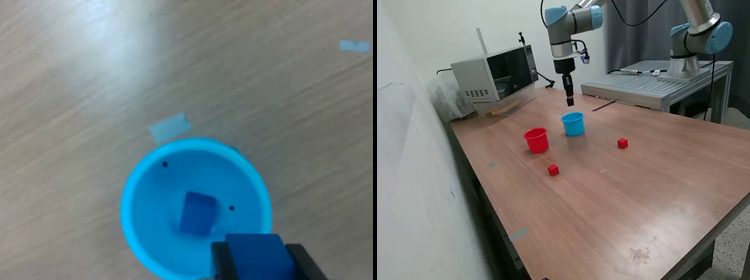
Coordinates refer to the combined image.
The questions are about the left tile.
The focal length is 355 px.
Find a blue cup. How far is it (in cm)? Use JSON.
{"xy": [154, 216], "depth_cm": 27.6}
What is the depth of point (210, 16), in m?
0.284
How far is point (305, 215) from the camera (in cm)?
30.4
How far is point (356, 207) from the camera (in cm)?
30.0
